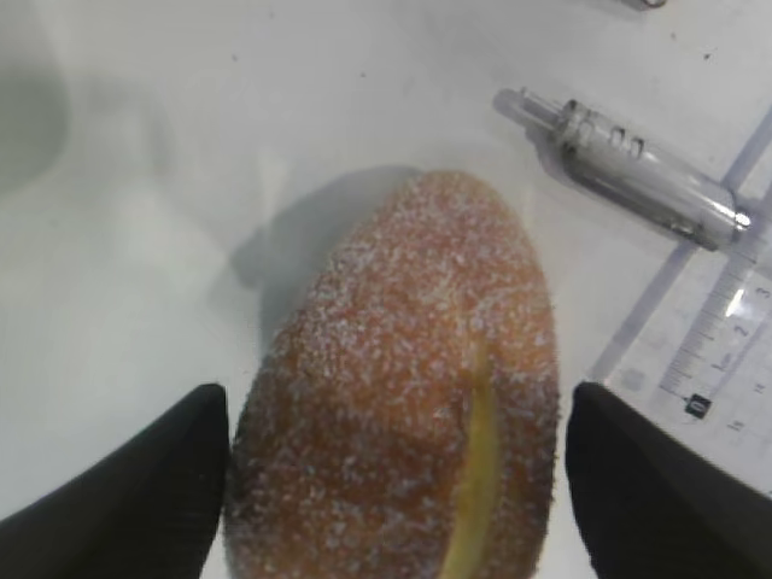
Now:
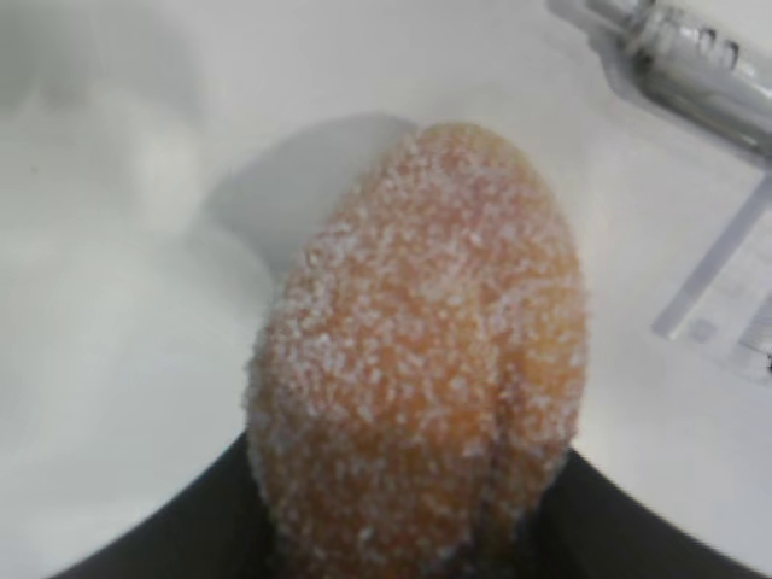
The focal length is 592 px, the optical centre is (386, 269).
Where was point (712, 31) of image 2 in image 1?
[622, 130]
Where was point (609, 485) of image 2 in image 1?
on the gripper
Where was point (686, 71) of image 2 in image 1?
[602, 160]
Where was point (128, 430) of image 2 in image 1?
hidden
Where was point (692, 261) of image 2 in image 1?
[620, 316]
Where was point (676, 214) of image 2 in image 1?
[604, 275]
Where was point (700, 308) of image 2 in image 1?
[629, 357]
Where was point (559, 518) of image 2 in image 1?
on the gripper
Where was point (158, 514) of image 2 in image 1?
on the gripper
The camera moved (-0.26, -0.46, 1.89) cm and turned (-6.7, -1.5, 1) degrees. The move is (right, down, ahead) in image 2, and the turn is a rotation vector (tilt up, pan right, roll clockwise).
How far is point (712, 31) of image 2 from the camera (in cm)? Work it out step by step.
In image 1: (622, 130)
Lens distortion: small
Corrected for the turn = (622, 130) rotated by (6.7, 1.5, -1) degrees = (646, 48)
Parallax in x = 646 - 712 = -66 px
Pixels from centre = 646 - 386 = 260 px
Depth = (focal length * move right - pixels from centre * move ahead) / parallax = (592 * (-0.26) - 260 * 1.89) / (-66) = (-153.92 - 491.4) / (-66) = -645.32 / (-66) = 9.8 cm
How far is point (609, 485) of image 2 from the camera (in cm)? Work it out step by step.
In image 1: it moves with the camera, so can't triangulate
Depth by eye: about 8.2 cm
